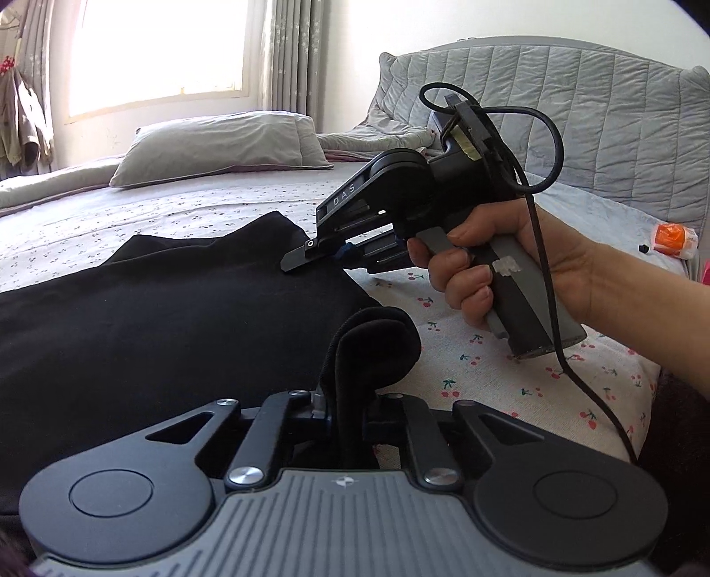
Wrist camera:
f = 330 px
pixel of the grey pillow - (222, 147)
quilted grey headboard in frame - yes
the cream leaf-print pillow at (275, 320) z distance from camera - not found
the curtain at (289, 53) depth (from camera) - 77.0 inches
range to the spot at pixel (597, 412) - 5.6 inches
